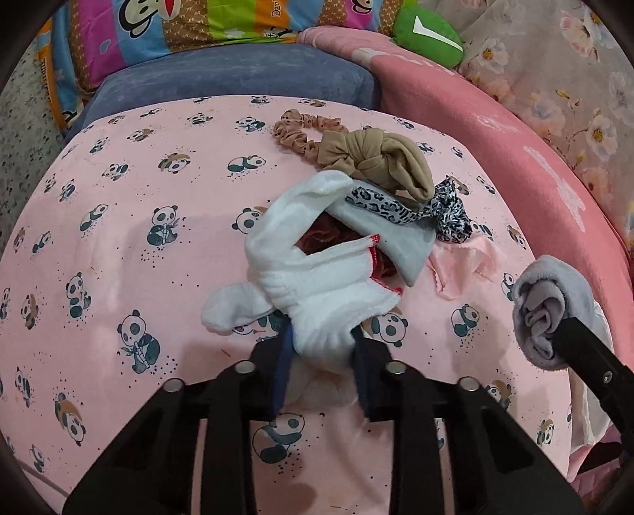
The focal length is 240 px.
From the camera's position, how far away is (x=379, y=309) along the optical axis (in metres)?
0.12

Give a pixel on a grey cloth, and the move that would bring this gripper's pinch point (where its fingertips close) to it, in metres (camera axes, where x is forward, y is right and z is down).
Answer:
(396, 246), offset (0.002, 0.041, -0.042)

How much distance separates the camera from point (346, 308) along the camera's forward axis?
4.41 inches

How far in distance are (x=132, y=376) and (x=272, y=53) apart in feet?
2.44

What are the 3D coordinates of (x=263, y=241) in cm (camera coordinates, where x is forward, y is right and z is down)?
(10.9, -2.7, -0.9)

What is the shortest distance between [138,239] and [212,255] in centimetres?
6.1

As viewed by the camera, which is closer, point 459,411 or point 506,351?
point 459,411

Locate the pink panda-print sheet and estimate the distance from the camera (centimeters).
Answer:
(118, 246), 12.7 centimeters

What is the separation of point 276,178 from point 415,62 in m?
0.68

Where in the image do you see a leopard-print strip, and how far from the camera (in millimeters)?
(416, 210), 142 millimeters

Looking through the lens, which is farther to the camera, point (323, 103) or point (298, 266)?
point (323, 103)

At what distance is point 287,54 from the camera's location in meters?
0.49

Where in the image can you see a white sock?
(317, 292)

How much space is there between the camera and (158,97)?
27.1 centimetres

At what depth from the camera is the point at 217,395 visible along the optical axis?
6.2 centimetres

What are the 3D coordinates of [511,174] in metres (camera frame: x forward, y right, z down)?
(0.316, 0.335, -0.151)

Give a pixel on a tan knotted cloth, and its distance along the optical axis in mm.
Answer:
(380, 166), 162 mm

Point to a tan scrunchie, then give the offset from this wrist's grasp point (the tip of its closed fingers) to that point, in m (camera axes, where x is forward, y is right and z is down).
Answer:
[293,132], offset (0.066, -0.026, -0.149)

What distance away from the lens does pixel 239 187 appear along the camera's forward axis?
172mm

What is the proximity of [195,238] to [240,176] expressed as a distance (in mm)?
66

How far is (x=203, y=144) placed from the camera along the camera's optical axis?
0.638ft

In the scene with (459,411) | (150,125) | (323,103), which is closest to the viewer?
(459,411)

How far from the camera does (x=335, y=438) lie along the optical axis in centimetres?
10.1
